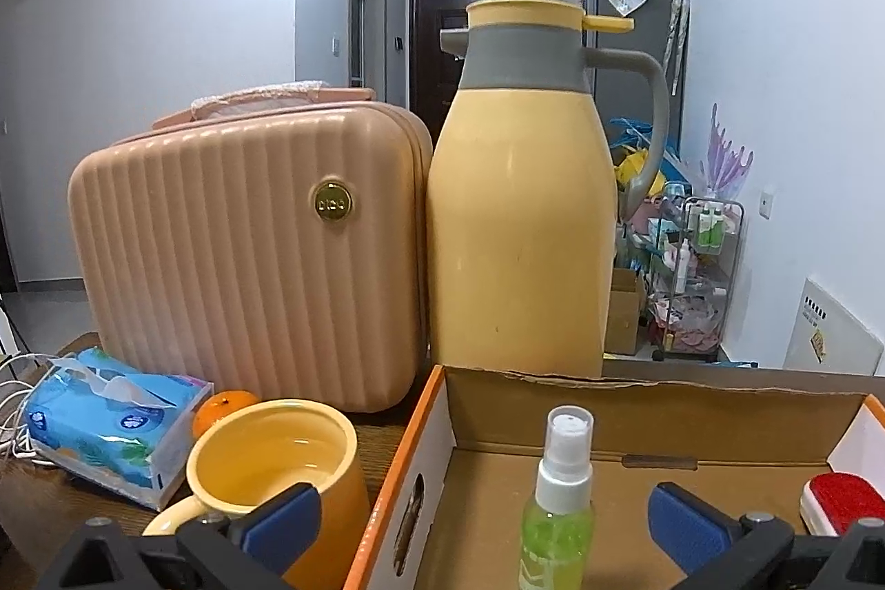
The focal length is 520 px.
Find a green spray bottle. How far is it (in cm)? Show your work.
Location: (557, 542)
Endpoints: (523, 514), (593, 520)
Span in pixels = √((593 - 523)² + (520 - 514)²) = 70 px
Actual span ≈ 3.0 cm
Distance = focal length · actual span / span in pixels = 520 · 3.0 / 70 = 22.3 cm
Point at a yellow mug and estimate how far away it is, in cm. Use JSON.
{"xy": [282, 466], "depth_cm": 29.2}
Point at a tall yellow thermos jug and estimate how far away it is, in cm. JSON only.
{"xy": [523, 232], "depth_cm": 32.0}
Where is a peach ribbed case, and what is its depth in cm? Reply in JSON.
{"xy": [247, 246], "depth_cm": 32.4}
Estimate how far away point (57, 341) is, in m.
2.239
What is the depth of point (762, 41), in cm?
139.5
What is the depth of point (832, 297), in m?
1.120
